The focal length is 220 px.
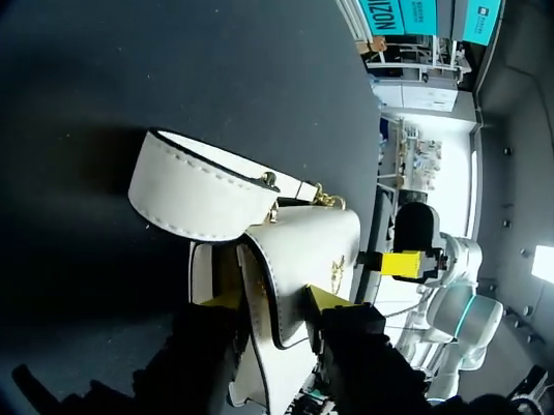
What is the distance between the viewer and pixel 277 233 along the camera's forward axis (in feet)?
0.35

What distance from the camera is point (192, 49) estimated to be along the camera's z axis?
0.281 feet

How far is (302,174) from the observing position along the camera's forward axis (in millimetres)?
206

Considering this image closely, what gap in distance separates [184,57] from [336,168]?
244 mm

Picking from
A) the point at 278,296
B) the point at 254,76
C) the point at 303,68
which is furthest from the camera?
the point at 303,68

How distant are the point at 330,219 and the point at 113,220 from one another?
14.5cm

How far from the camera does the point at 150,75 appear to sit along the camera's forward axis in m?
0.07

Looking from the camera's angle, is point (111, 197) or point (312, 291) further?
point (312, 291)

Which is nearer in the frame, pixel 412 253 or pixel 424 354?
pixel 412 253

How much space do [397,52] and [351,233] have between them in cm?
383.5

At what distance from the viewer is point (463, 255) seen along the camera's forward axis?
0.27 metres

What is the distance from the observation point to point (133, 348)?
0.251 feet

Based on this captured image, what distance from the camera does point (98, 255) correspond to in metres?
0.07

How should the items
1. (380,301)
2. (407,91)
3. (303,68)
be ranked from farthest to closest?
1. (380,301)
2. (407,91)
3. (303,68)

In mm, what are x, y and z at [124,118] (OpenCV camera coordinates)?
(-62, -37, 68)

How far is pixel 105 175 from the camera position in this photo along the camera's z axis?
0.07 meters

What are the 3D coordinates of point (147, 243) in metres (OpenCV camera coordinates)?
(-0.059, 0.016, 0.086)

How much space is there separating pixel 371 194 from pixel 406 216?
34.2cm

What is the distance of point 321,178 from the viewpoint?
249mm

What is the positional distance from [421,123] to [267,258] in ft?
17.99

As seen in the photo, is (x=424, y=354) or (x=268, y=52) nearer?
(x=268, y=52)

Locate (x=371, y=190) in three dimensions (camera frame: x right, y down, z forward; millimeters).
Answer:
(271, -49, 591)

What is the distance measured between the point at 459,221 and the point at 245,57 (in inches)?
218.25
